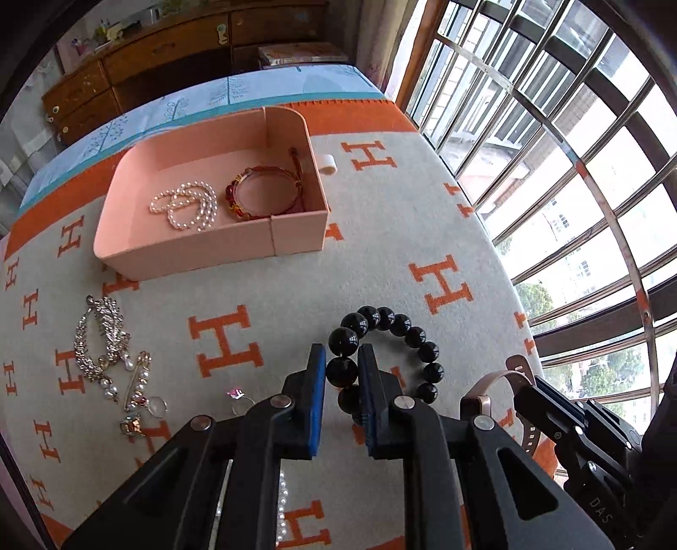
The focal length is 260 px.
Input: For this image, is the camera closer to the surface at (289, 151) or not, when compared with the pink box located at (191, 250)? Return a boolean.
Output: false
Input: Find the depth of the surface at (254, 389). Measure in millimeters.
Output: 157 millimeters
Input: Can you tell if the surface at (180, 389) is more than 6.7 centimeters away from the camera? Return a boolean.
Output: true
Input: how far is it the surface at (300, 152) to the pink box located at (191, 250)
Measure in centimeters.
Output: 11.9 centimeters
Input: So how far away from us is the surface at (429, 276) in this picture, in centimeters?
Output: 20.2 centimeters
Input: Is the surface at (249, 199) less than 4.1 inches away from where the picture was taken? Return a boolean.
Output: false
